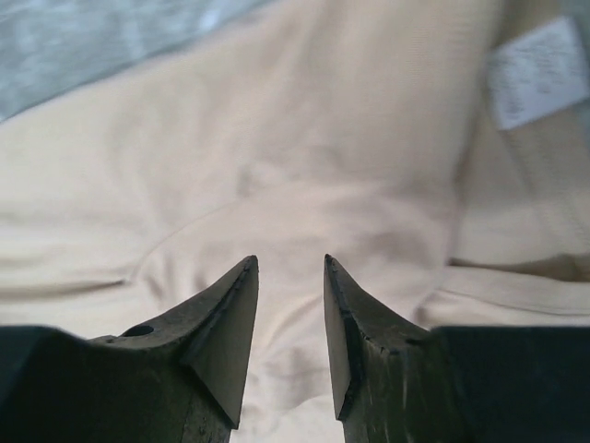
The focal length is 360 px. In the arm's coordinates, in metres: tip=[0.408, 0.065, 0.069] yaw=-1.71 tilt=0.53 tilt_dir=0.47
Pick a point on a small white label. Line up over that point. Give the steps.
Small white label: pixel (537, 73)
Spot straight below the gripper: (325, 212)
Offset right in the image: about 0.084 m
Offset up in the image: about 0.071 m
Image right, in the arm's axes = (cos(yaw), sin(yaw)) = (cos(-1.71), sin(-1.71)) = (-0.139, -0.990)
Image up, in the arm's axes = (-sin(yaw), cos(yaw)) = (0.990, -0.139)
Move = offset right * image right + offset up * image up = 0.084 * (-0.139, -0.990) + 0.071 * (0.990, -0.139) = (0.059, -0.093) m
New position = tip + move = (0.408, 0.065) + (0.059, -0.093) = (0.467, -0.028) m
Length of the move = sqrt(0.059^2 + (-0.093)^2) = 0.110 m
Lined up before moving (within 0.02 m)? 0.110 >= 0.02, so no
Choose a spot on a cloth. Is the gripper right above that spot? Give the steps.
Cloth: pixel (320, 128)
Spot straight below the gripper: (325, 212)
Offset right in the image: about -0.003 m
Offset up in the image: about 0.044 m
Image right, in the arm's axes = (cos(yaw), sin(yaw)) = (cos(-1.71), sin(-1.71)) = (-0.139, -0.990)
Image up, in the arm's axes = (-sin(yaw), cos(yaw)) = (0.990, -0.139)
Move = offset right * image right + offset up * image up = -0.003 * (-0.139, -0.990) + 0.044 * (0.990, -0.139) = (0.044, -0.003) m
New position = tip + move = (0.408, 0.065) + (0.044, -0.003) = (0.452, 0.062) m
Length of the move = sqrt(0.044^2 + (-0.003)^2) = 0.044 m
Lined up (within 0.02 m)? 0.044 >= 0.02, so no
